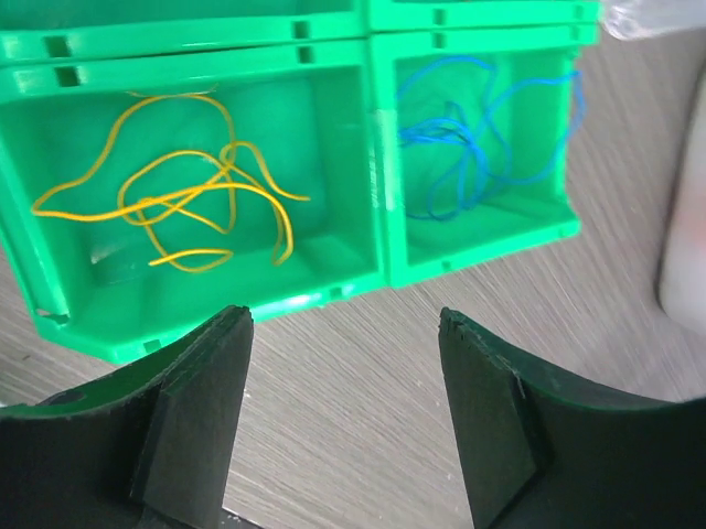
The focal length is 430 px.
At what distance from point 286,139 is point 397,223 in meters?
0.10

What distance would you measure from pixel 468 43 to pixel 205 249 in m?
0.18

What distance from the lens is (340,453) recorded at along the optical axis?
35.9 centimetres

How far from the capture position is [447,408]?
1.288 ft

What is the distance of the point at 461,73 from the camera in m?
0.29

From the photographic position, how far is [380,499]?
1.294ft

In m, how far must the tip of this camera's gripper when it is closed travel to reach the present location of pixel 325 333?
0.17

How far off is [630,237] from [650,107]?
0.12m

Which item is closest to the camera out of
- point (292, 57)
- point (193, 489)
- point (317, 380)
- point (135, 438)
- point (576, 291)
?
point (135, 438)

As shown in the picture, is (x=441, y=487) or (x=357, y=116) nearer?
(x=357, y=116)

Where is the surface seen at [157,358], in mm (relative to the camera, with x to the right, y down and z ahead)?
(-45, 21, 99)

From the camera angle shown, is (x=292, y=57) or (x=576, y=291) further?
(x=576, y=291)

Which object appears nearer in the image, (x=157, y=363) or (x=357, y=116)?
(x=157, y=363)

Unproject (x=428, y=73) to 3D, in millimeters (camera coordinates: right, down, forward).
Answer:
(49, -127, 283)

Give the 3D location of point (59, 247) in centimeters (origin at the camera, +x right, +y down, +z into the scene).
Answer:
(-14.1, -0.9, 20.5)

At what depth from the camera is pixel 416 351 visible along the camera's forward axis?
1.170 ft

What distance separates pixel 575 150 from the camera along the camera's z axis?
1.177ft

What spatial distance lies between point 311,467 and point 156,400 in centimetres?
30.8

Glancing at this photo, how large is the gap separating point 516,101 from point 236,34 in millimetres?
219

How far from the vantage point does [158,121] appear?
232 millimetres

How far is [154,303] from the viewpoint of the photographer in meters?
0.22

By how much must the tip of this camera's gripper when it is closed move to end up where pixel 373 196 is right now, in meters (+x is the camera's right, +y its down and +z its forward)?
(0.013, -0.052, 0.061)

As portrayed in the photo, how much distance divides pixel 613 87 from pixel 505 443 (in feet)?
1.22

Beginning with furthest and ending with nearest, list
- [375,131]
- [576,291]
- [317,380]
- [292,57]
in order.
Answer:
[576,291], [317,380], [375,131], [292,57]

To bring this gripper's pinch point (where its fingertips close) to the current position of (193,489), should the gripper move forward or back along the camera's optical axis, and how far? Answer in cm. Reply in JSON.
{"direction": "back", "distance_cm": 5.5}

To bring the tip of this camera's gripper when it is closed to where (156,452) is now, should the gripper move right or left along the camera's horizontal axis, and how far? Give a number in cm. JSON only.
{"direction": "left", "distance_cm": 3.2}

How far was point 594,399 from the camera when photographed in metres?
0.07
